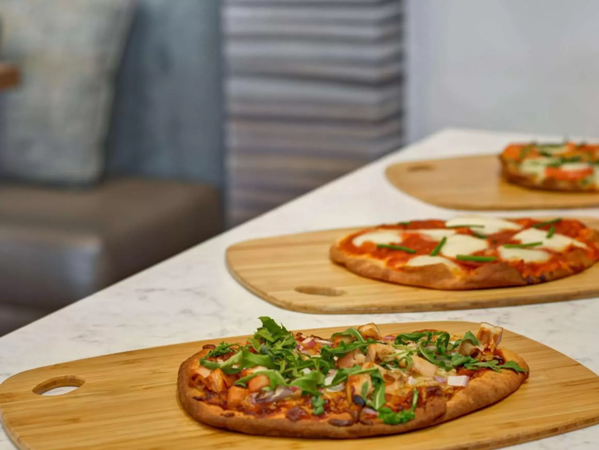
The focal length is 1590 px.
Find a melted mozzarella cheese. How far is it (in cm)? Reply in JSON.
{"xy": [484, 224], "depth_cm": 154.4}
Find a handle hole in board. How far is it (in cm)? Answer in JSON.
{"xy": [320, 291], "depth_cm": 141.9}
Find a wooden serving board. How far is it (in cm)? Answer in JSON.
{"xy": [350, 292], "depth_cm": 140.5}
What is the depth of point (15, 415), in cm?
115.6
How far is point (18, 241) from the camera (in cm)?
231.4
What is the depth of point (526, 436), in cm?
113.9
